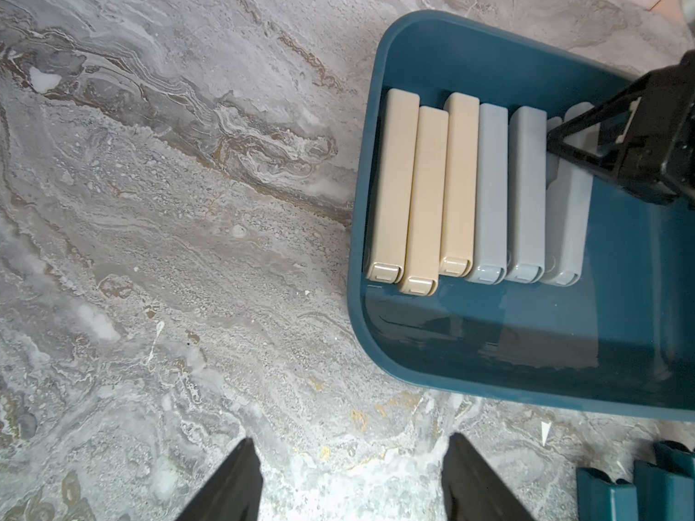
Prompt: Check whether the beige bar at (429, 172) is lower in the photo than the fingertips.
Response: no

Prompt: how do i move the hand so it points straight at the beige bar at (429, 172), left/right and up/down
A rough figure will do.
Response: right: 6 centimetres, up: 4 centimetres

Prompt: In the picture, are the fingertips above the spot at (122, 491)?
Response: yes

